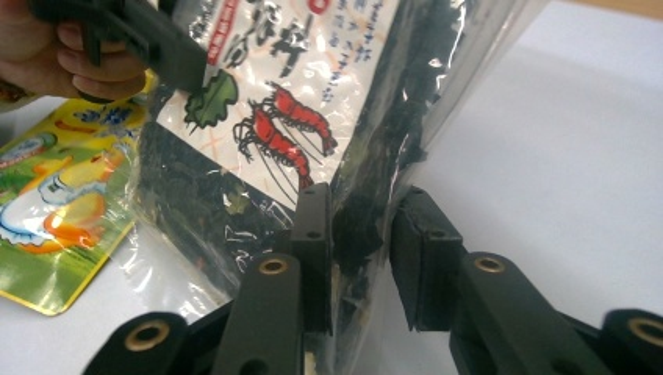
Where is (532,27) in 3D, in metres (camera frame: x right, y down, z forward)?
(0.164, -0.130, 0.274)

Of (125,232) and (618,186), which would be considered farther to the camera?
(125,232)

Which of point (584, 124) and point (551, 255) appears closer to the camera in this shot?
point (551, 255)

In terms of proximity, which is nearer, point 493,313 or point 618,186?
point 493,313

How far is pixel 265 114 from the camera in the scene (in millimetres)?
136

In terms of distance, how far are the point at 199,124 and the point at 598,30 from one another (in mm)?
295

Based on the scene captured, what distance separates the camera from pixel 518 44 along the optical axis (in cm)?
25.9

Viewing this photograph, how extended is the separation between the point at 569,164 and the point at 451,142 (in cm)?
6.0

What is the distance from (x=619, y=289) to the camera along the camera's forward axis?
13.1 cm

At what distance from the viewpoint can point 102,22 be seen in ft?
0.529

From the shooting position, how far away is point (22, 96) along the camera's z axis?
23.1 cm

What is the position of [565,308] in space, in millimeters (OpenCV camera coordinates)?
(90, 47, 130)

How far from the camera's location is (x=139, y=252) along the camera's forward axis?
17.9 centimetres

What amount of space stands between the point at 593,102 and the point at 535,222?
4.15 inches

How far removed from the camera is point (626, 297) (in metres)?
0.129

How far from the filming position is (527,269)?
142 mm
